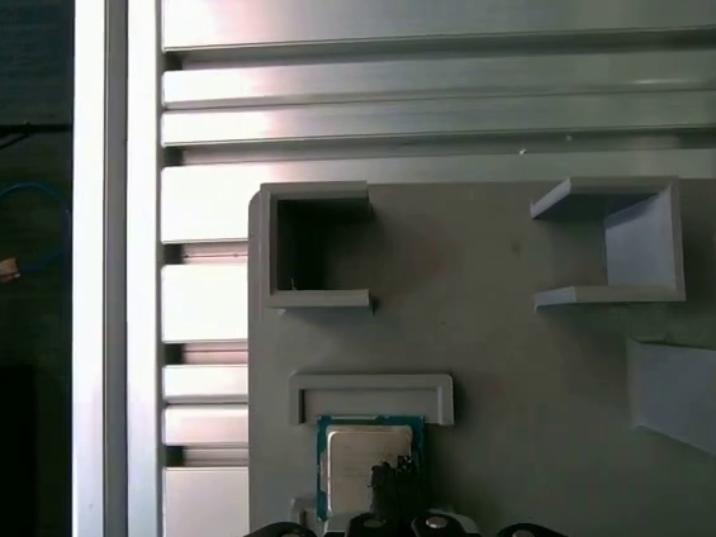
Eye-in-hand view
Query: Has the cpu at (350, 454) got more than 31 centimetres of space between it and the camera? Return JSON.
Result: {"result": false}
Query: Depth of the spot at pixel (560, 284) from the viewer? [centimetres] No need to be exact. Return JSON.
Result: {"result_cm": 19}
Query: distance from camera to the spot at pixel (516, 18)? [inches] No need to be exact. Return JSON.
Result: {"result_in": 8}
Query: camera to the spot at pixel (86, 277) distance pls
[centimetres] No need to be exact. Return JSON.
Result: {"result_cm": 20}
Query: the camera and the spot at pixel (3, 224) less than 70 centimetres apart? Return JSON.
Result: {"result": false}
